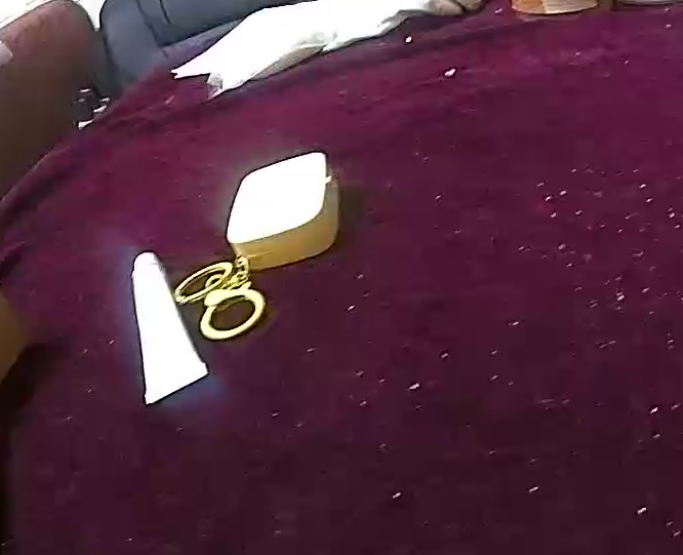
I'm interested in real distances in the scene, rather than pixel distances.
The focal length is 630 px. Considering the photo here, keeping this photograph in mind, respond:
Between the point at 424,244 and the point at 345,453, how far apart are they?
0.103 metres

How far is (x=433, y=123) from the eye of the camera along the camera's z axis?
1.130 ft

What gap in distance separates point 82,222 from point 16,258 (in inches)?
2.21

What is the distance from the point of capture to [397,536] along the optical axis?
150mm

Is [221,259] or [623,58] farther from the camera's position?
[623,58]

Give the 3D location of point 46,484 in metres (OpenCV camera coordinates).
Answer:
(-0.108, 0.074, 0.204)

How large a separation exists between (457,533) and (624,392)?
0.064 metres

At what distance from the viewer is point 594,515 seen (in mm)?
138

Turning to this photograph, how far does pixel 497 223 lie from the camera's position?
0.819 feet

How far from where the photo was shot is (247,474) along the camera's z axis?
0.182 meters

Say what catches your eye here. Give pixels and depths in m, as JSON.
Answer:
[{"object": "tube", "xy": [164, 341], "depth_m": 0.250}]

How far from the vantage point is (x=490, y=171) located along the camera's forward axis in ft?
0.931

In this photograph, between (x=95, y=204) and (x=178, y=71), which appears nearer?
(x=95, y=204)

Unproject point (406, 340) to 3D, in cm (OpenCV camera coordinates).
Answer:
(2.2, 2.0, 21.0)

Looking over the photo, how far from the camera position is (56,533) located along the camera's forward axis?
0.598 feet

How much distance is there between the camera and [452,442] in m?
0.170

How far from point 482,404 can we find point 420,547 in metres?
0.048

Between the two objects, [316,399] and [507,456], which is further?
[316,399]
